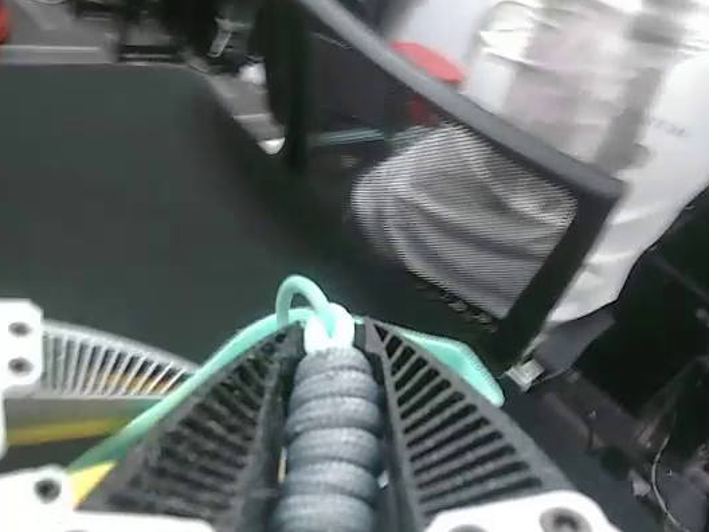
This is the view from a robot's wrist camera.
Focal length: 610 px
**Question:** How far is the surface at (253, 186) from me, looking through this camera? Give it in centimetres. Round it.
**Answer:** 59 centimetres.

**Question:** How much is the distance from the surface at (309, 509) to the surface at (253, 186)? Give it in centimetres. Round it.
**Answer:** Roughly 51 centimetres.

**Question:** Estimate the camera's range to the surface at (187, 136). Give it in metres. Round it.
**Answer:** 0.61 metres from the camera.

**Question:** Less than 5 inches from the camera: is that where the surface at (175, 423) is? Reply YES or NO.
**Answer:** YES

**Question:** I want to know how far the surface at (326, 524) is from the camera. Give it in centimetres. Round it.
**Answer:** Maybe 9 centimetres.

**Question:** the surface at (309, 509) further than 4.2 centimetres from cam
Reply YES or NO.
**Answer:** YES

